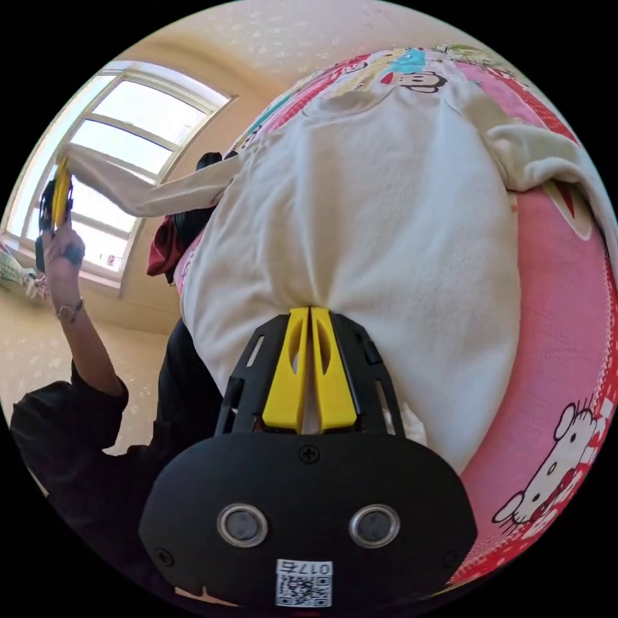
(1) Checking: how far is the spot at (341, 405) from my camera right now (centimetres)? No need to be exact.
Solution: 7 cm, roughly.
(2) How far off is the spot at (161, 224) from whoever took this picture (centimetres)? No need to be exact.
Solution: About 49 cm.
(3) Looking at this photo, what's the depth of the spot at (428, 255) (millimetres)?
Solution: 94 mm, roughly.
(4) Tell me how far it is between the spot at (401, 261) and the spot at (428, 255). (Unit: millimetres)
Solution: Roughly 18 mm in a straight line.
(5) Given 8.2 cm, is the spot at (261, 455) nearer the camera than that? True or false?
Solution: true
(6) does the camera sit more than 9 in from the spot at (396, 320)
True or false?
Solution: false
